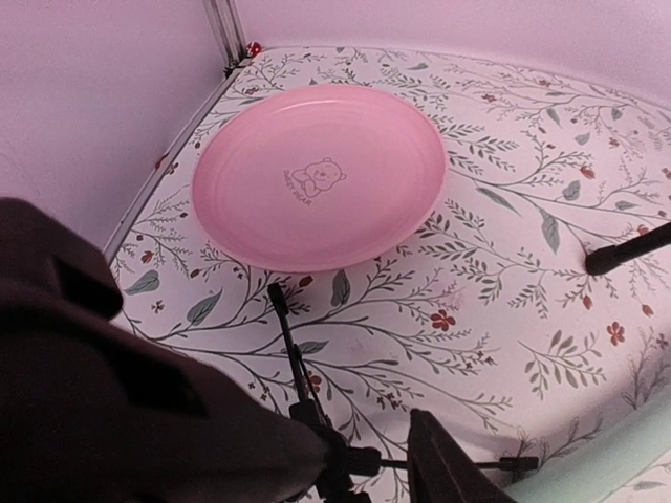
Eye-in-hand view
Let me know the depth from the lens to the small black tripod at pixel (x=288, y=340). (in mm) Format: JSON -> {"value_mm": 213}
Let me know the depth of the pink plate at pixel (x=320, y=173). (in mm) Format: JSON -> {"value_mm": 283}
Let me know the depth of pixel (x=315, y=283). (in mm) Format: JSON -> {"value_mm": 236}
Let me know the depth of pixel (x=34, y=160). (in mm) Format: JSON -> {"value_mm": 231}
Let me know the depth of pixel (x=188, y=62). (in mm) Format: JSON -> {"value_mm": 402}
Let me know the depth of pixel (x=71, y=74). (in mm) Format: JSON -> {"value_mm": 246}
